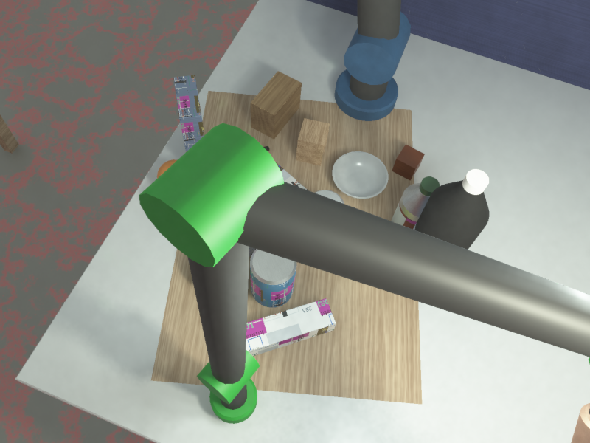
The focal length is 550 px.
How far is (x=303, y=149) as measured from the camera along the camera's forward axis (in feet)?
3.484

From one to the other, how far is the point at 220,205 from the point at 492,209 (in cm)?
89.1

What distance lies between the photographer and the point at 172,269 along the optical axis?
38.23 inches

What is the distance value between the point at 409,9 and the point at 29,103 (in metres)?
1.682

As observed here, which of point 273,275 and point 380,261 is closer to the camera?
point 380,261

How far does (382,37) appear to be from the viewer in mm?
995

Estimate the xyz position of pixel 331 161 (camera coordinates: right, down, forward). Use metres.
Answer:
(0.073, -0.120, 1.102)

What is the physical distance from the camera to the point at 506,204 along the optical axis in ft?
3.532

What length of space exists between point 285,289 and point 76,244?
1.317 meters

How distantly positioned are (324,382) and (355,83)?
0.588 metres

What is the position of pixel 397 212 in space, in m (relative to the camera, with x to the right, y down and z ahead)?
(0.179, -0.016, 0.962)

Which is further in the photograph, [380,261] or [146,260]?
[146,260]

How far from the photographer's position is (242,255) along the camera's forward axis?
35.6 cm

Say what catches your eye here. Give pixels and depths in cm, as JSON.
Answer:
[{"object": "box", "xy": [289, 327], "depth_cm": 89.3}, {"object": "block", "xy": [312, 142], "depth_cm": 103.8}, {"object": "can", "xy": [271, 278], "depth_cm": 85.4}]

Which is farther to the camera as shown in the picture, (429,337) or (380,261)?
(429,337)

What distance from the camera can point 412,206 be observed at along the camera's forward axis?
0.915 m

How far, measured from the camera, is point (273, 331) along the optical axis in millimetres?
889

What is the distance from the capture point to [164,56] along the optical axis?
2419mm
